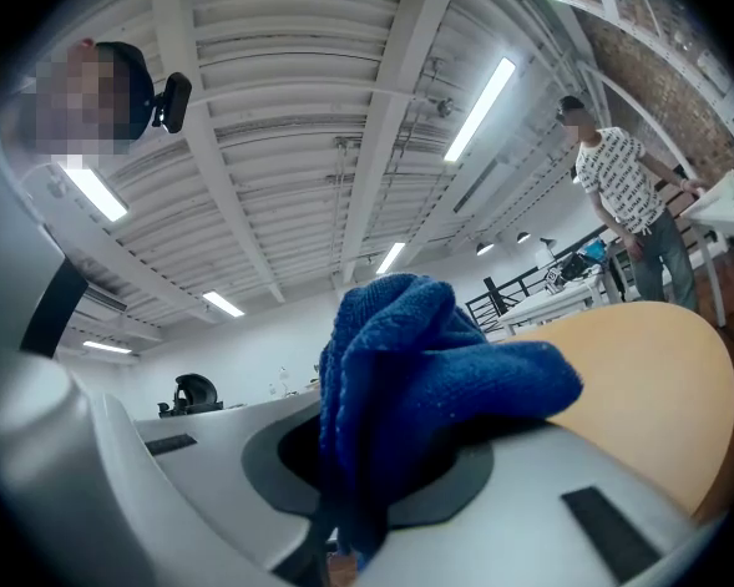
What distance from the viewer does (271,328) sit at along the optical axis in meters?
3.524

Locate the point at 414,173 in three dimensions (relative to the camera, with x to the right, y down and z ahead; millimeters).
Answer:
(663, -1698, 2345)

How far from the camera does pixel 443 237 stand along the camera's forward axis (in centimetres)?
434.2

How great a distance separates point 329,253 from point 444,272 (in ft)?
9.168

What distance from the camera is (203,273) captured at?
2433 mm

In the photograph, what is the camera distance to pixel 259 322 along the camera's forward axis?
3512 millimetres

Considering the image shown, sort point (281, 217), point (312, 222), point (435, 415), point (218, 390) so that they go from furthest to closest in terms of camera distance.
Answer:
point (218, 390) → point (312, 222) → point (281, 217) → point (435, 415)

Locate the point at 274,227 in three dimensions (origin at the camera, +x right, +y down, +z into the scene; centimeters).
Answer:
(-124.0, -87.8, 231.0)

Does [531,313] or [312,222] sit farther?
[312,222]

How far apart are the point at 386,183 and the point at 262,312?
10.848 ft

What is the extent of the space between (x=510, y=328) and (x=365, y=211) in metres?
2.087

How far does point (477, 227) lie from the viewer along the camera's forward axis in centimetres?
379.8

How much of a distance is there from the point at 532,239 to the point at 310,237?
15.667 ft

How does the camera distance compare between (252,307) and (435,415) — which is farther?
(252,307)

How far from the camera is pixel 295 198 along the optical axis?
80.23 inches

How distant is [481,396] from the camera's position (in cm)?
5.3

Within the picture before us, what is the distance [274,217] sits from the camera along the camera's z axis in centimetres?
216.4

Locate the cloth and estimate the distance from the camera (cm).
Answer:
[413,384], 6.3 cm
